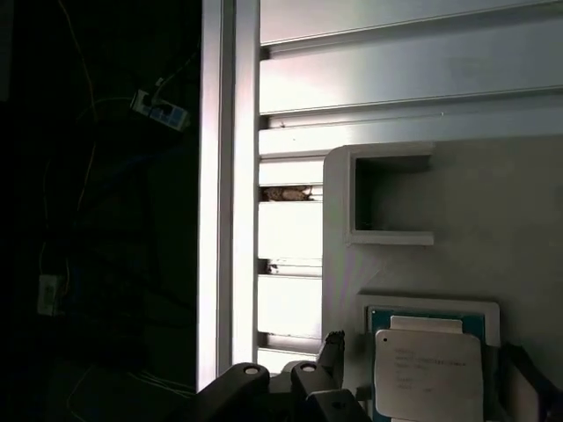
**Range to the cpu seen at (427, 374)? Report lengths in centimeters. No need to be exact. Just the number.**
13

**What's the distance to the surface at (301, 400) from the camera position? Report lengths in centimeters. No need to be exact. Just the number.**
11

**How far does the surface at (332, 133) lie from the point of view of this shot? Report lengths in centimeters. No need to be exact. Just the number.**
16

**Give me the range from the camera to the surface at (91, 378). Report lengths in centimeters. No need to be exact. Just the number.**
119

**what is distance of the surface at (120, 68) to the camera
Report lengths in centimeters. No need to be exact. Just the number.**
121

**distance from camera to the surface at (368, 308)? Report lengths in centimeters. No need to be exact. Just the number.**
15

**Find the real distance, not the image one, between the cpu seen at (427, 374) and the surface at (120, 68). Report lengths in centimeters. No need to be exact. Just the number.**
137

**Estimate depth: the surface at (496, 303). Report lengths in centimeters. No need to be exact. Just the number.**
13

